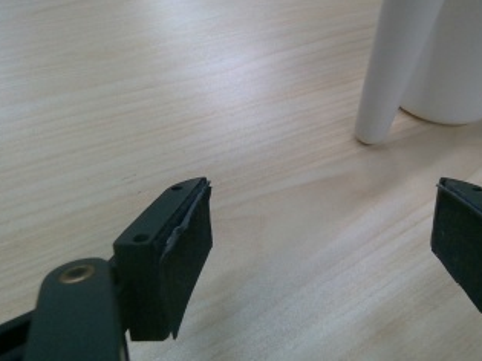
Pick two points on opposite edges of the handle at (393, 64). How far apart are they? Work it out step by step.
Real size ≈ 2.0 cm
Opposite edges: (370, 55), (414, 72)
Size in pixels = sqrt((414 - 370)^2 + (72 - 55)^2) = 47 px
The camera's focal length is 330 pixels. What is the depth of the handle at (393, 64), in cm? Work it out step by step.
Depth = focal length * real size / size in pixels = 330 * 2.0 / 47 = 14.0 cm
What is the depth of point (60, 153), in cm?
15.9
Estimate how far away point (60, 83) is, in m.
0.192
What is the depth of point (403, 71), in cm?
13.8
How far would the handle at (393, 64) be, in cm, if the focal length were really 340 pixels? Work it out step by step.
Depth = focal length * real size / size in pixels = 340 * 2.0 / 47 = 14.5 cm
